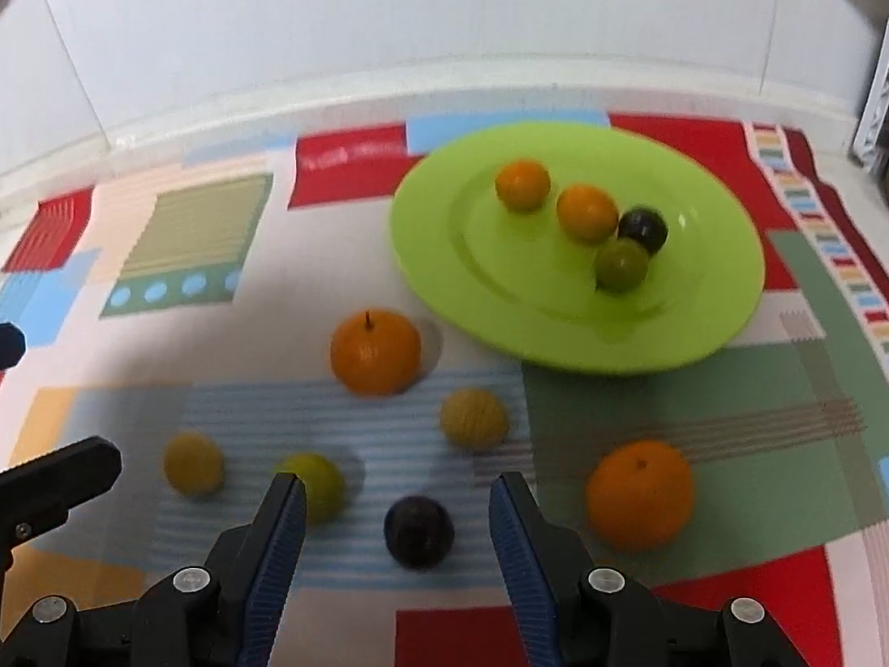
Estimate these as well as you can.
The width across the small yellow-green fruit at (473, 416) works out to 27 mm.
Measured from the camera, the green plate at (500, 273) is 257 mm away.
